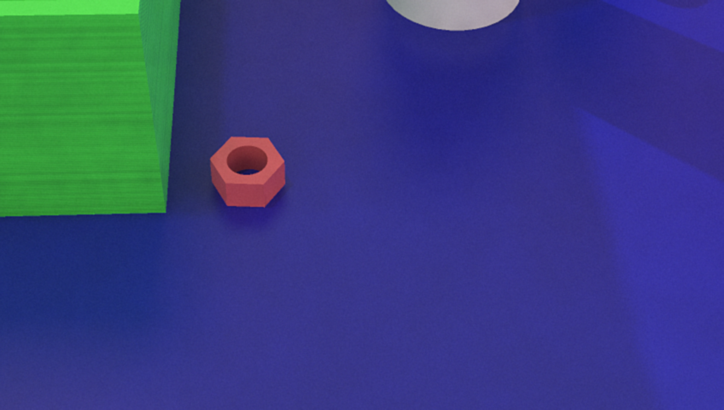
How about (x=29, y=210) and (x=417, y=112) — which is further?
(x=417, y=112)

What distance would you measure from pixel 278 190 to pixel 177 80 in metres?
0.060

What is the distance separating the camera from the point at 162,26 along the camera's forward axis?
360 millimetres

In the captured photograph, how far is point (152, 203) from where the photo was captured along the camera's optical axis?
0.353 m

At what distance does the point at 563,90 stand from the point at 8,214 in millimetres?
181

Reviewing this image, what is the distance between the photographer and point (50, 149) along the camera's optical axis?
0.334 metres

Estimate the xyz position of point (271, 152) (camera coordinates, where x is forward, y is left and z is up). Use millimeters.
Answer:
(360, 27, 16)

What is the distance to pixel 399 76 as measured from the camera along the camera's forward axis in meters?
0.400

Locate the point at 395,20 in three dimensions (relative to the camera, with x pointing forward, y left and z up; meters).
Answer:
(0.419, -0.012, 0.064)

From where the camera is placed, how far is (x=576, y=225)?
1.174ft

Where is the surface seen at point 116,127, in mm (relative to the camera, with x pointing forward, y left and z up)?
(330, 67, 21)

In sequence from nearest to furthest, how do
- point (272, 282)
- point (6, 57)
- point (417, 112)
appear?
point (6, 57) < point (272, 282) < point (417, 112)

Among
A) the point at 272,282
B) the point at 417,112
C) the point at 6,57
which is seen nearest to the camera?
the point at 6,57

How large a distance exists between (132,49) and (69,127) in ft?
0.113

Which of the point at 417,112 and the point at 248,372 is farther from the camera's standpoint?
the point at 417,112

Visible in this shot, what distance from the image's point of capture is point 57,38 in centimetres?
30.5

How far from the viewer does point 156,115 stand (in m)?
0.338

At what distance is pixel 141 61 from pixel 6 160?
0.179 feet

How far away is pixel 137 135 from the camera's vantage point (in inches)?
13.08

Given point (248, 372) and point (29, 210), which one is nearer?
point (248, 372)

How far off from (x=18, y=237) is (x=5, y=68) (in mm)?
58

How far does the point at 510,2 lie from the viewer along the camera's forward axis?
16.50 inches

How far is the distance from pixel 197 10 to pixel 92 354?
0.146 meters
